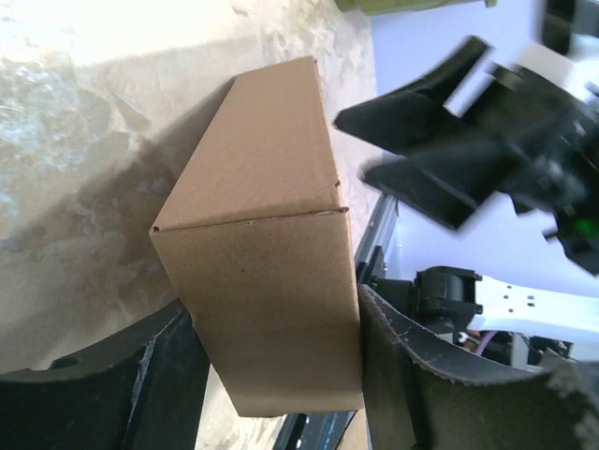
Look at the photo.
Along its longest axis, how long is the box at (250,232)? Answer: Estimated 13.5 cm.
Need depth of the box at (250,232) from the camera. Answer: Close to 9.2 cm.
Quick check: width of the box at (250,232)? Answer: Roughly 5.1 cm.
